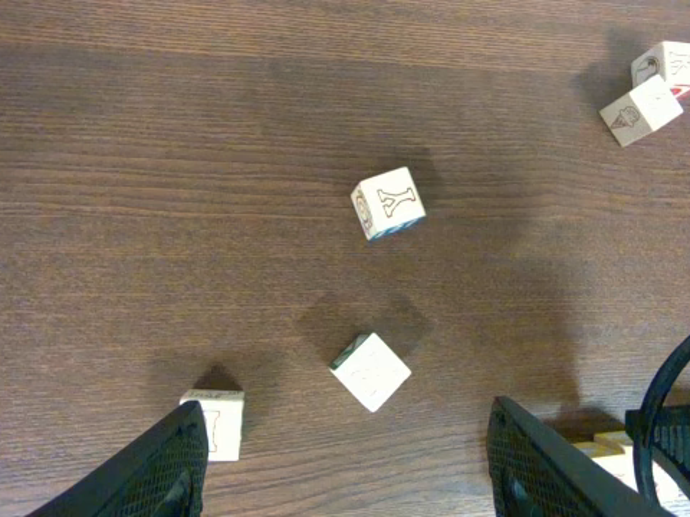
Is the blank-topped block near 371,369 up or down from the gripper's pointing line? down
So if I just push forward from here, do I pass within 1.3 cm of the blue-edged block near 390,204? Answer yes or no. no
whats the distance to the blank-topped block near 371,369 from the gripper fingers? about 15.3 cm
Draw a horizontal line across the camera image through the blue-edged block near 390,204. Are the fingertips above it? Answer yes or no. no
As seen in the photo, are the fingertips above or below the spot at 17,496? above
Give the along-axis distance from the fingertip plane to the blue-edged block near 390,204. about 17.7 cm
